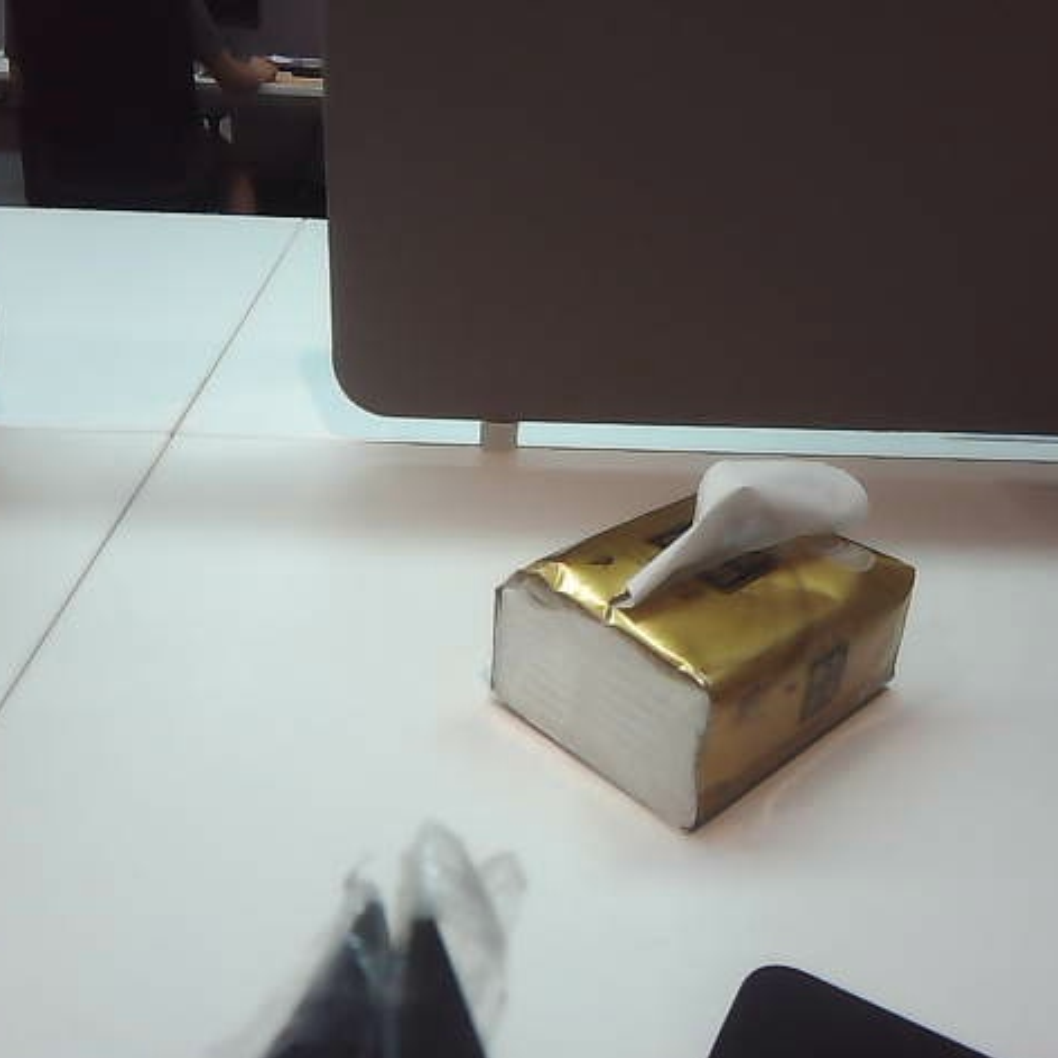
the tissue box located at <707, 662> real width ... 136 millimetres
